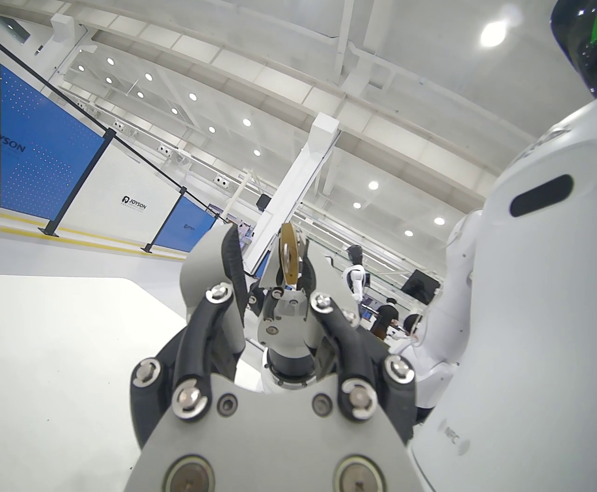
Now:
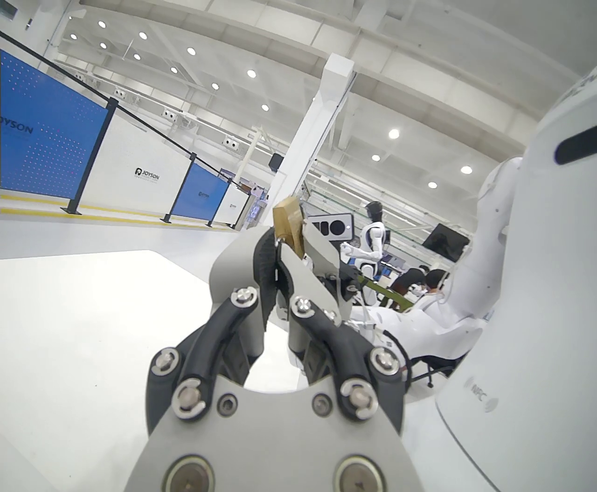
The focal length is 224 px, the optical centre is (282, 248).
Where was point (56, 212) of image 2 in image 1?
[33, 232]
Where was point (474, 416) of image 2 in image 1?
[448, 460]
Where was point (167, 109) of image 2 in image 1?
[163, 145]
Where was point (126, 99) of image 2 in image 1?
[124, 131]
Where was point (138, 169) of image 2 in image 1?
[125, 197]
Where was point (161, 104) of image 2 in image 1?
[158, 139]
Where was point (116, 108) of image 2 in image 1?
[113, 138]
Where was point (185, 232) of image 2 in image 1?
[165, 263]
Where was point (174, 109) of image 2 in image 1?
[170, 145]
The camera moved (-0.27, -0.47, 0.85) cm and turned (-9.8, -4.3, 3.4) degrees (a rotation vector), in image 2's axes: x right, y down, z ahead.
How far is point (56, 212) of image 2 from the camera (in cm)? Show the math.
Same point in image 1: (33, 232)
Lens distortion: too large to triangulate
Estimated depth ≈ 181.8 cm
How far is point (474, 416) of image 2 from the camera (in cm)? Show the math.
Same point in image 1: (448, 460)
Lens distortion: too large to triangulate
Estimated depth ≈ 16.6 cm
